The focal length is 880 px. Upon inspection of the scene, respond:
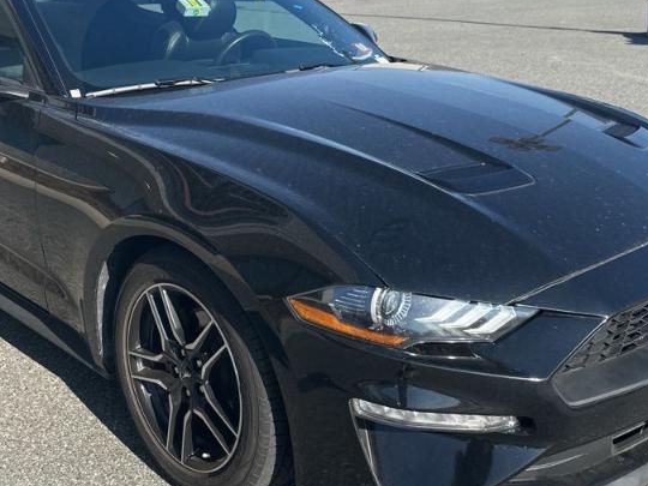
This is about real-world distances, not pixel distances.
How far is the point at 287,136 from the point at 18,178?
1.05 metres

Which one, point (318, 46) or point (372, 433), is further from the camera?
point (318, 46)

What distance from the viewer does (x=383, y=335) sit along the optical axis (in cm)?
204

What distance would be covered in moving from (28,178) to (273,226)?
1168 mm

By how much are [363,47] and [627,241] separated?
196cm

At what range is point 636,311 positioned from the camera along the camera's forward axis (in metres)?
2.19

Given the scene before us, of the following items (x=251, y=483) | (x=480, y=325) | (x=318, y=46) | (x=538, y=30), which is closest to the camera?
(x=480, y=325)

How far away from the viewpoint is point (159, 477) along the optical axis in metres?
2.80

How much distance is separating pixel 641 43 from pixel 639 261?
38.7 feet

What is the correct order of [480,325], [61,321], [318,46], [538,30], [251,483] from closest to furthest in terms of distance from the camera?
[480,325], [251,483], [61,321], [318,46], [538,30]

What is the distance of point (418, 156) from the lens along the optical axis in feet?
8.40

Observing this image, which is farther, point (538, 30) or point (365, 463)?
point (538, 30)

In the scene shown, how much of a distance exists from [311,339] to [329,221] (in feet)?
0.98

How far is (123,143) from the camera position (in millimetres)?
2681

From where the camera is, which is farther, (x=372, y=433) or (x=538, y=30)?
(x=538, y=30)

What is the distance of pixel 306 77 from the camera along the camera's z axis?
3371 millimetres

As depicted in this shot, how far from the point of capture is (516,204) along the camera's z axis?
7.71ft

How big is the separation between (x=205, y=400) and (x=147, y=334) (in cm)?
33

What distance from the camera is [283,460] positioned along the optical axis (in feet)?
7.72

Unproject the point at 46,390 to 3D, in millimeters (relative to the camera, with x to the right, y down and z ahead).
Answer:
(-1056, 561, 3314)

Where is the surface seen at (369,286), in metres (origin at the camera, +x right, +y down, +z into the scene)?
(0.10, 0.10, 2.06)

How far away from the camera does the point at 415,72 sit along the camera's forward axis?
363cm

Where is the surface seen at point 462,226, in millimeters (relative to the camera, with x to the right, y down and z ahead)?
(341, -42, 2213)
